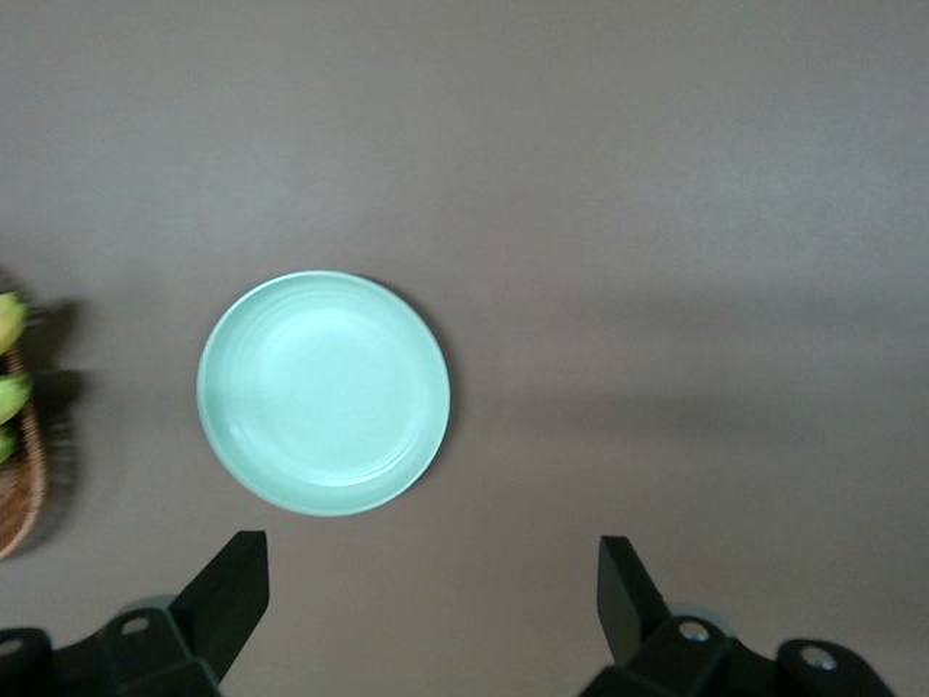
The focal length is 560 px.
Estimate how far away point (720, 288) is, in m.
0.454
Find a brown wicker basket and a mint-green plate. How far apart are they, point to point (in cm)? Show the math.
Brown wicker basket: at (23, 472), depth ≈ 46.8 cm
Mint-green plate: at (324, 395), depth ≈ 46.4 cm
Difference across the image ≈ 26.3 cm
Depth difference = 46.8 - 46.4 = 0.4 cm
Total distance = √(difference across the image² + depth difference²) = √(26.3² + 0.4²) = 26.3 cm
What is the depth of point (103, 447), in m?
0.478
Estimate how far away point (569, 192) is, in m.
0.440
